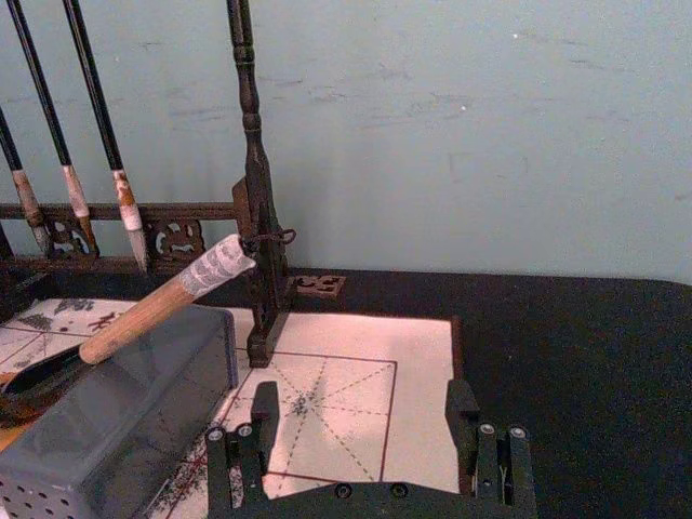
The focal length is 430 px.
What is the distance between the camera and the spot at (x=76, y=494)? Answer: 15.9 cm
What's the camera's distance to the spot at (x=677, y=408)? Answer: 25.2 cm
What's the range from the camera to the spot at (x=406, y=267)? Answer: 43.3 cm
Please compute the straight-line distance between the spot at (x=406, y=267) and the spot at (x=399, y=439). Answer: 21.4 cm
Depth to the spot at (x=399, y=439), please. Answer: 24.4 cm
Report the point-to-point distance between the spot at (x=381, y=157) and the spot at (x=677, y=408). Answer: 28.1 cm
